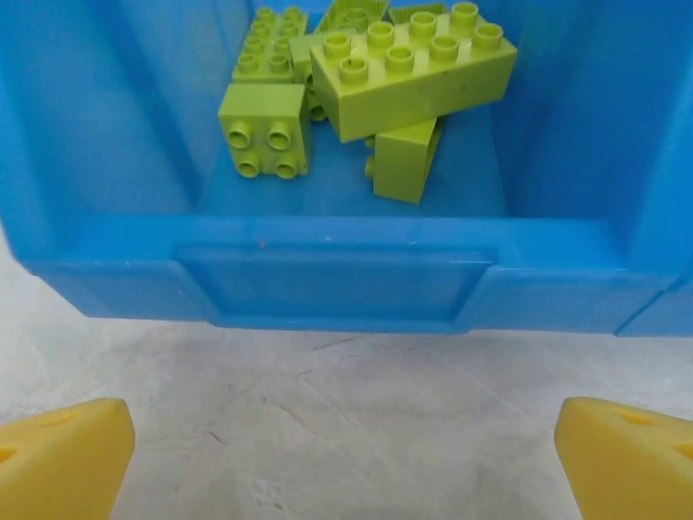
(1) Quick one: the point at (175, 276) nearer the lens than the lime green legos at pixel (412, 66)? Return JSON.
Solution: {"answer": true}
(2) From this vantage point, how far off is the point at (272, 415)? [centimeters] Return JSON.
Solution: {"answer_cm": 13.3}
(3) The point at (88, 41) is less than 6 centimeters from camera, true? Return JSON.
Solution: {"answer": false}
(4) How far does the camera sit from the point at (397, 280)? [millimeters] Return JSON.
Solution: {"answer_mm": 105}
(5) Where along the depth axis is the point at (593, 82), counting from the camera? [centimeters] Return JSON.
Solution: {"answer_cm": 10.3}
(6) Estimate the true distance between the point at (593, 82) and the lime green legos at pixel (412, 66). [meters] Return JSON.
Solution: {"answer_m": 0.055}
